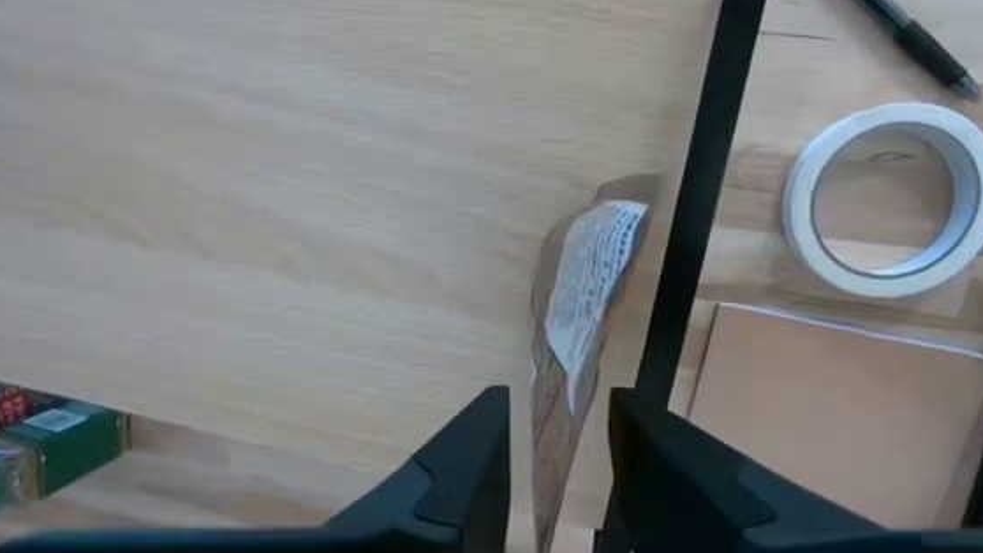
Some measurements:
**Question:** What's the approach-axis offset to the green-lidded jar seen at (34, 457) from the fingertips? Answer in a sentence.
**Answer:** Depth-wise, along the approach, the green-lidded jar seen at (34, 457) lies in front of the fingers by 208 millimetres.

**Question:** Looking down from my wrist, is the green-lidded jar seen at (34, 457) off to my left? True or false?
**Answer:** True.

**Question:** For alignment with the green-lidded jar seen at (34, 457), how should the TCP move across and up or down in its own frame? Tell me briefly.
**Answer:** Go 314 millimetres to the left and 157 millimetres down.

